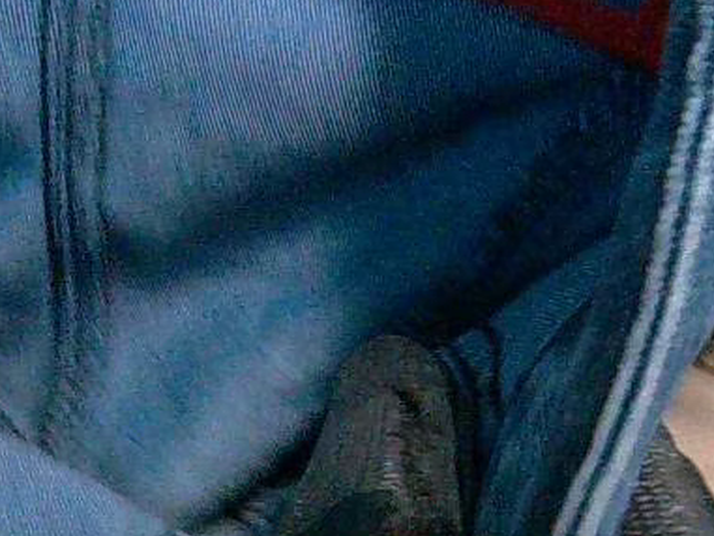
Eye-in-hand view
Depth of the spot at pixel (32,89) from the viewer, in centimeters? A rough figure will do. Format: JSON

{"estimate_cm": 9}

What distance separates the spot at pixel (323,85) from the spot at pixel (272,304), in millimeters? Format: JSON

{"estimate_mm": 30}

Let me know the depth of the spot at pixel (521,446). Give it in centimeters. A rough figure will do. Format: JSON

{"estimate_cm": 6}

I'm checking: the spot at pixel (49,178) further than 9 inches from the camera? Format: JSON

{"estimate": false}

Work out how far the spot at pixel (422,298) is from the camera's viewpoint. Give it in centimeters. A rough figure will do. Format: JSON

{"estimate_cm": 10}

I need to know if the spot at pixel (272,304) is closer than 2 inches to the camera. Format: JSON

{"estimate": false}

